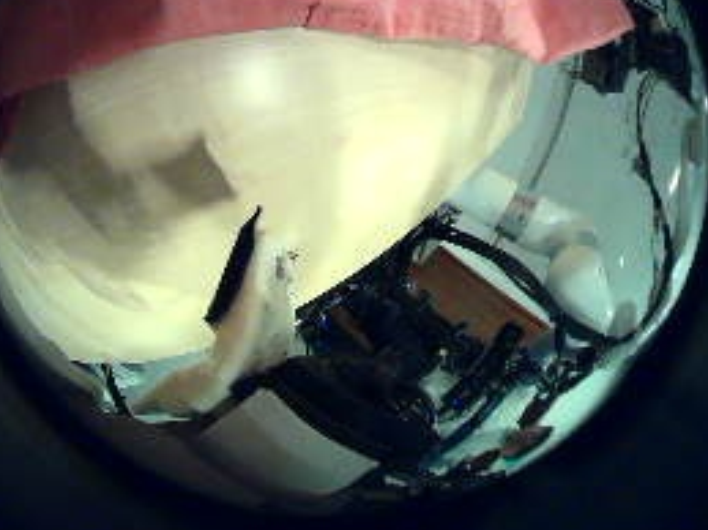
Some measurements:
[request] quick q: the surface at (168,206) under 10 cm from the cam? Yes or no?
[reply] yes
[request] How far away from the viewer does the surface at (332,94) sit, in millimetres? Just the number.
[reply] 60
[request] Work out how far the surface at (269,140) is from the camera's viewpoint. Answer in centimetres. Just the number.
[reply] 6.2
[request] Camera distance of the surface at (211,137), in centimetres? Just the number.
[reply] 4.9
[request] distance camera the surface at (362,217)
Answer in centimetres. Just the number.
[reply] 14.8
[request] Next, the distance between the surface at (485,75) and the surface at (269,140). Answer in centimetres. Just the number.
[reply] 22.4
